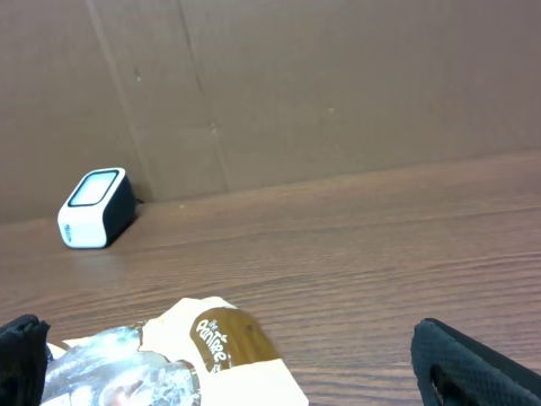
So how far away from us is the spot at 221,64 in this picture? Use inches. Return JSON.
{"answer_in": 21.9}
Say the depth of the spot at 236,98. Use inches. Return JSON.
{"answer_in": 22.8}
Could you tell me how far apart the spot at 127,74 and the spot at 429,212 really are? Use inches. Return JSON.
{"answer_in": 19.5}
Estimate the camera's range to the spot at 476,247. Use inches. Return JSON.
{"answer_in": 15.7}
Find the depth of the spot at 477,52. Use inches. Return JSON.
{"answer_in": 20.5}
